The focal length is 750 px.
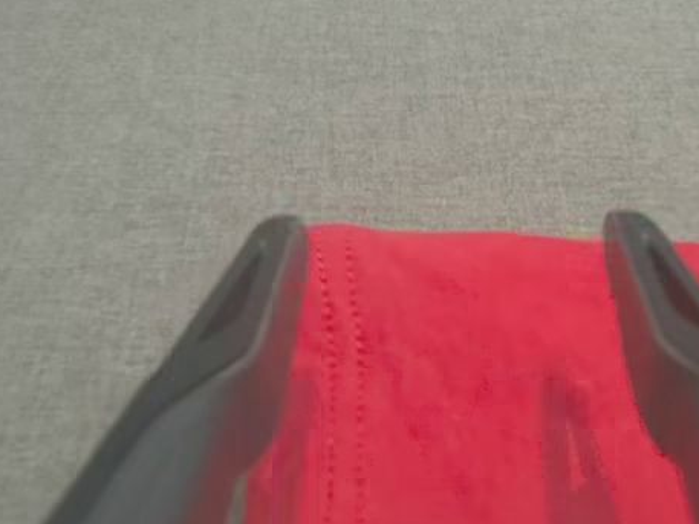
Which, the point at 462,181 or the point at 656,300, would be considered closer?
the point at 656,300

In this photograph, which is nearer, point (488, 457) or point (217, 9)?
point (488, 457)

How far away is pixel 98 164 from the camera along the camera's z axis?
183 mm

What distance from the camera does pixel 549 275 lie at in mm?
144

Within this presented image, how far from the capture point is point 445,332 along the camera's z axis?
0.452 ft

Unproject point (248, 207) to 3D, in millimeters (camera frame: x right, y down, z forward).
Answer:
(-22, -12, 172)

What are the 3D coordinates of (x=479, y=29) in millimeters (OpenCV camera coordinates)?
(36, -66, 207)

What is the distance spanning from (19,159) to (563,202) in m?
0.127

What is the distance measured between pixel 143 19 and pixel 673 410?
18.9cm

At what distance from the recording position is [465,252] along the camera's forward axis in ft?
0.495

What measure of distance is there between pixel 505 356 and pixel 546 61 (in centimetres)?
9.7

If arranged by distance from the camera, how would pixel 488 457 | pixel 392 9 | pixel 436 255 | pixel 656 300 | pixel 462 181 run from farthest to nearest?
pixel 392 9, pixel 462 181, pixel 436 255, pixel 488 457, pixel 656 300

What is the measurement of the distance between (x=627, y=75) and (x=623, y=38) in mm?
17

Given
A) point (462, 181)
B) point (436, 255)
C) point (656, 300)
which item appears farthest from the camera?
point (462, 181)

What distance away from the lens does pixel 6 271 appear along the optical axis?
0.552 feet

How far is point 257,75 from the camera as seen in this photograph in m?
0.200

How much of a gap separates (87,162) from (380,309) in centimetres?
8.5

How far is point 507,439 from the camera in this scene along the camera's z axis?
0.418ft

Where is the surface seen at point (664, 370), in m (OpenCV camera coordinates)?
(0.033, 0.012, 0.080)

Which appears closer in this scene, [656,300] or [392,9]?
[656,300]

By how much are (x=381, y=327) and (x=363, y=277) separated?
1.2 cm

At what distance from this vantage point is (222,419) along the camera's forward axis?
81 mm

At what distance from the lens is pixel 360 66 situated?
20.0 centimetres
